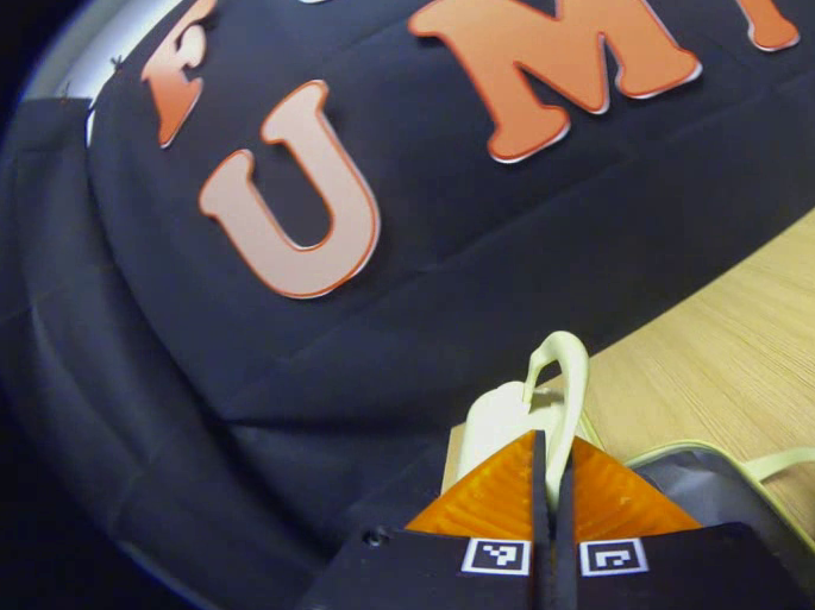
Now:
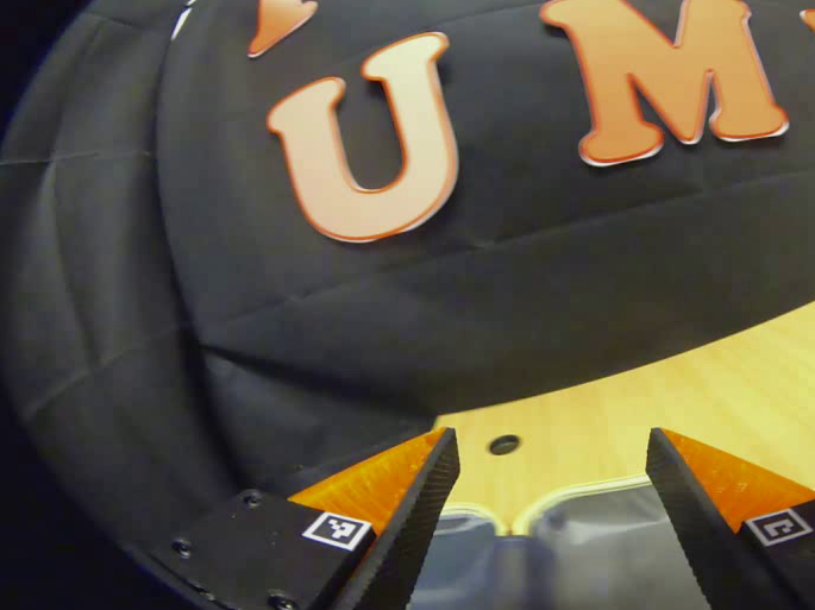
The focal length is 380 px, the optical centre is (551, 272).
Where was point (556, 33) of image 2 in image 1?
[430, 43]
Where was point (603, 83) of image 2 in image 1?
[492, 79]
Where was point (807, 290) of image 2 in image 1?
[774, 226]
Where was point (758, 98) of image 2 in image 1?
[661, 47]
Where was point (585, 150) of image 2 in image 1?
[494, 150]
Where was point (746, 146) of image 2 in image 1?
[662, 99]
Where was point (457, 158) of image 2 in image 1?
[373, 196]
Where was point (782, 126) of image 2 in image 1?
[695, 69]
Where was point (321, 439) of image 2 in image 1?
[358, 476]
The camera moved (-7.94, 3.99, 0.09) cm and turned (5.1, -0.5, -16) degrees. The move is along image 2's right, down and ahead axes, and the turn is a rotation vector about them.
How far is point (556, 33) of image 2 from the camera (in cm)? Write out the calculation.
Match in image 1: (430, 43)
Lens distortion: too large to triangulate
Depth by eye ≈ 50.5 cm
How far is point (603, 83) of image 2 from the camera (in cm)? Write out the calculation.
Match in image 1: (492, 79)
Lens distortion: too large to triangulate
Depth by eye ≈ 52.7 cm
